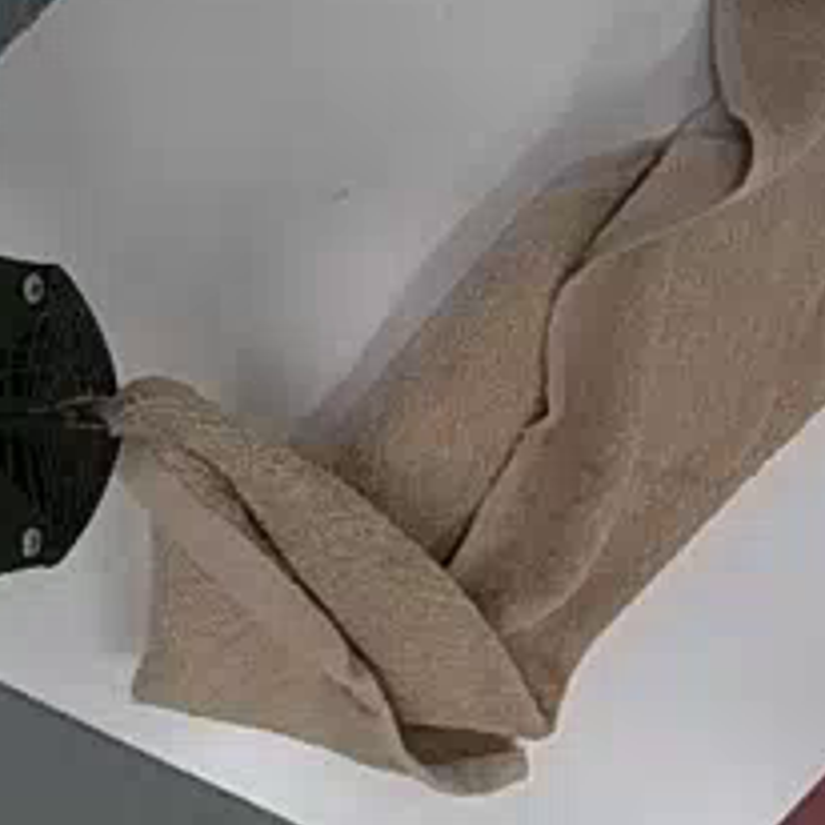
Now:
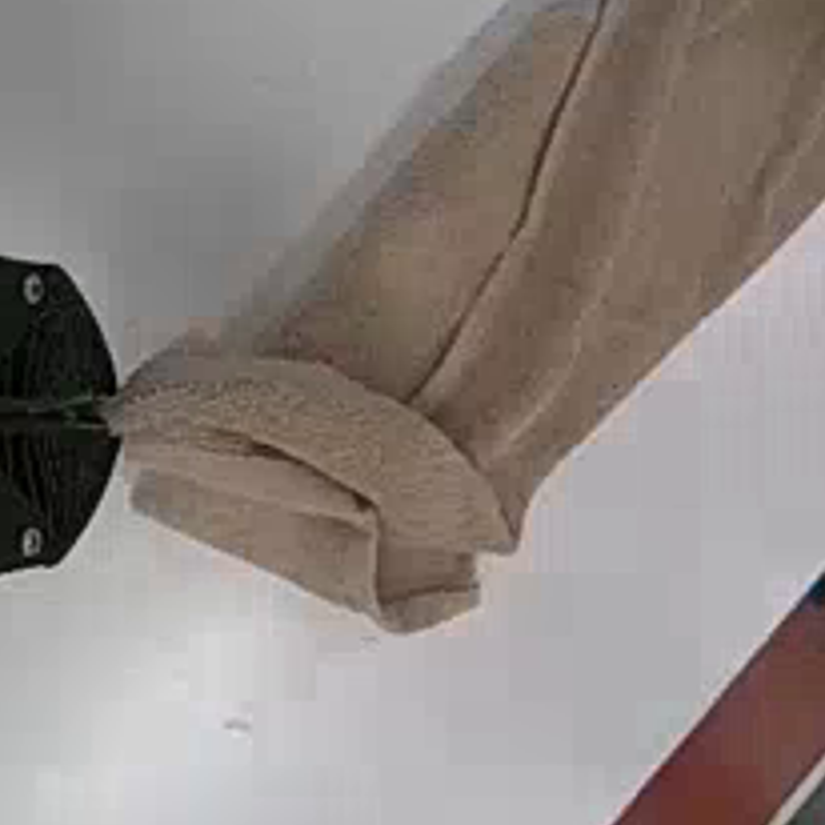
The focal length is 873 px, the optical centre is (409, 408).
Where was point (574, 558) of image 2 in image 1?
out of view
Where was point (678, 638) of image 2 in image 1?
out of view
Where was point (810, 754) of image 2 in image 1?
out of view
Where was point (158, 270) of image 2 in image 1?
[451, 99]
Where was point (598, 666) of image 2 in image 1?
out of view
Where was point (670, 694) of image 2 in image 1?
out of view
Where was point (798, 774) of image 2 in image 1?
out of view
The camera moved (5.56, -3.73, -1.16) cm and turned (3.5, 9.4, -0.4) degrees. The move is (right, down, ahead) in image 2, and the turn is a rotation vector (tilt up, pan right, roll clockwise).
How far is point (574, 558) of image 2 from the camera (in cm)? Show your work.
Match in image 1: out of view, so can't triangulate
Depth by eye ≈ 48.1 cm
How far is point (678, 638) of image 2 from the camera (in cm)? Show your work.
Match in image 1: out of view, so can't triangulate
Depth by eye ≈ 56.1 cm
